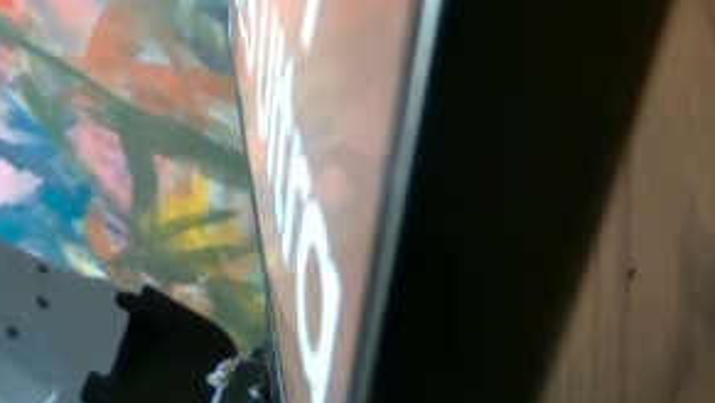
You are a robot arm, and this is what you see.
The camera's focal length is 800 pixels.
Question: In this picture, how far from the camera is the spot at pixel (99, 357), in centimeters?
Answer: About 32.7 cm from the camera.

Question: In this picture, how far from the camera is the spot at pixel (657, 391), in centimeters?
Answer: About 30.6 cm from the camera.

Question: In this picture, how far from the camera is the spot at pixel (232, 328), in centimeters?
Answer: About 142.9 cm from the camera.

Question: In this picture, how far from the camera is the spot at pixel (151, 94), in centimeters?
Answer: About 102.8 cm from the camera.

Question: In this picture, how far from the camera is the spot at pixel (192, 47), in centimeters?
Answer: About 95.4 cm from the camera.

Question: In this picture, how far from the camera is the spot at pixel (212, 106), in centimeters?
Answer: About 102.5 cm from the camera.

